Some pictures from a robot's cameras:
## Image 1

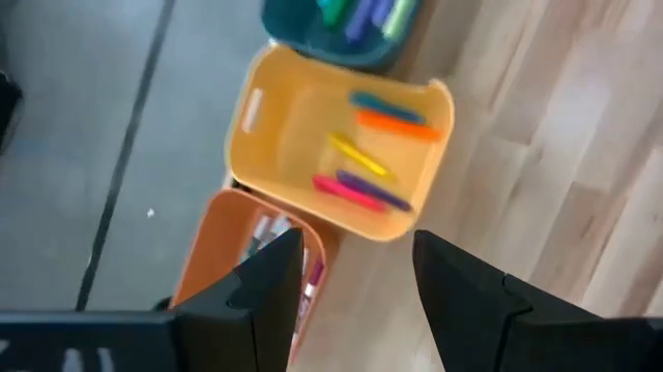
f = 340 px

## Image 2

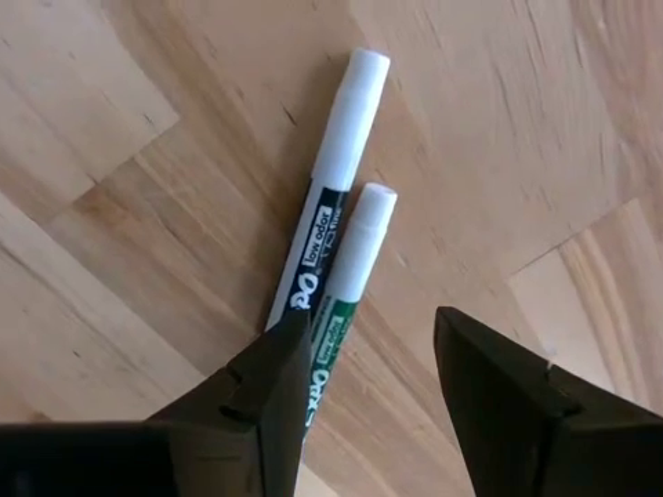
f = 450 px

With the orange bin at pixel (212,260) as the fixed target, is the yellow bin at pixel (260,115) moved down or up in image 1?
down
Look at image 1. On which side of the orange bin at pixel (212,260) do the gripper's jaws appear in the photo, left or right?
right
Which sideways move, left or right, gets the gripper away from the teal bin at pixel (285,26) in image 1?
right
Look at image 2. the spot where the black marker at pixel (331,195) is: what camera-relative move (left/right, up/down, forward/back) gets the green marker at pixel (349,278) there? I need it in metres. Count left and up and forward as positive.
0.005, 0.021, -0.009
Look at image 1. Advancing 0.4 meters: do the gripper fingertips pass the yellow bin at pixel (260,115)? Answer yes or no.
yes
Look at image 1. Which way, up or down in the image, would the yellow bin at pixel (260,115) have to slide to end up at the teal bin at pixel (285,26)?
up
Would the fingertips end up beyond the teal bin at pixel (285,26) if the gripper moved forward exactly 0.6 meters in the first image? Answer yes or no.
yes
